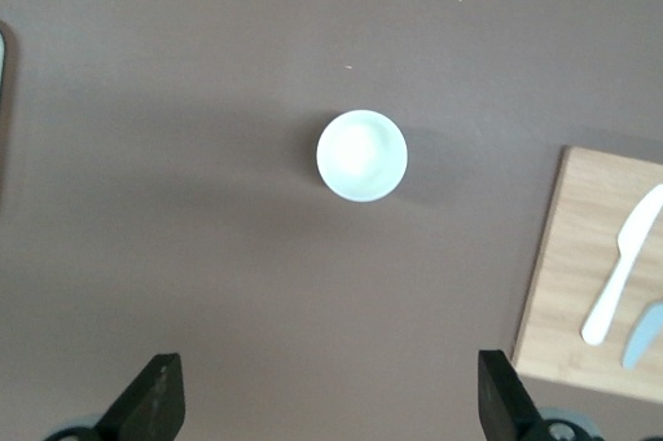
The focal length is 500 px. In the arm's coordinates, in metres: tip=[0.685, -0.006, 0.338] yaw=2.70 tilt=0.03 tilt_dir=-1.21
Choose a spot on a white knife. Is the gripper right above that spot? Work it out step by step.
White knife: pixel (635, 230)
Where the gripper would land: (357, 205)
Error right in the picture ≈ 0.275 m
Error up in the picture ≈ -0.026 m
Picture right, in the arm's axes = (cos(yaw), sin(yaw)) = (cos(2.70), sin(2.70)) = (-0.904, 0.427)
Picture up, in the arm's axes = (-sin(yaw), cos(yaw)) = (-0.427, -0.904)
Move = error right * picture right + error up * picture up = 0.275 * (-0.904, 0.427) + (-0.026) * (-0.427, -0.904) = (-0.237, 0.141) m
New position = tip + move = (0.685, -0.006) + (-0.237, 0.141) = (0.448, 0.135) m
Length of the move = sqrt((-0.237)^2 + 0.141^2) = 0.276 m
Lined up (within 0.02 m)? 0.276 >= 0.02, so no
